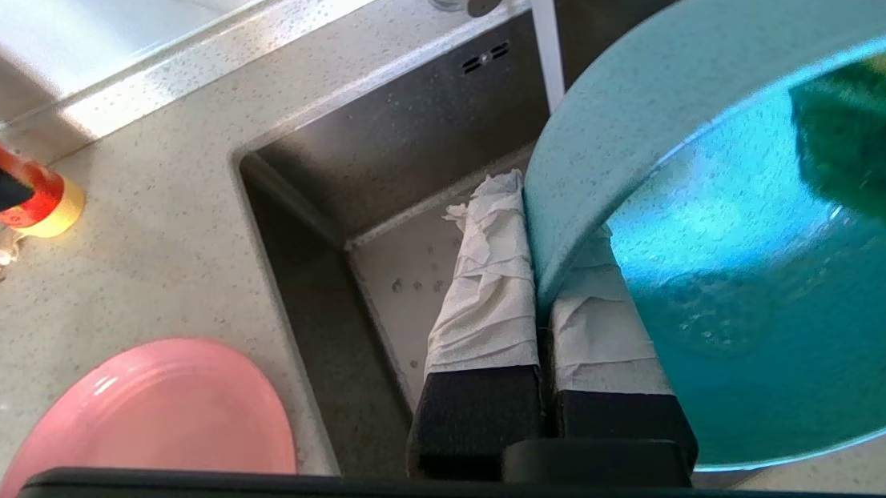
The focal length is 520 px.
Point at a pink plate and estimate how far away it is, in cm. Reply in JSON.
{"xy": [173, 408], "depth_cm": 36.1}
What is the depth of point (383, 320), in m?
0.614
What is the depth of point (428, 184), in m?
0.641
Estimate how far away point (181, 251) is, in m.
0.433
